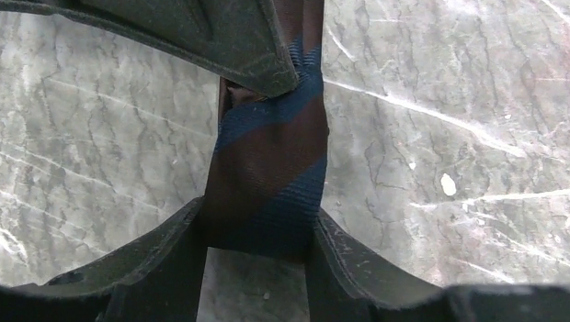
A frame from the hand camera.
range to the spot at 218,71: 12 cm
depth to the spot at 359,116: 16 cm
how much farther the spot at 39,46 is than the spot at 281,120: 4 cm
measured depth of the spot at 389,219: 15 cm
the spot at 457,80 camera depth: 17 cm
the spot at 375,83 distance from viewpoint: 17 cm
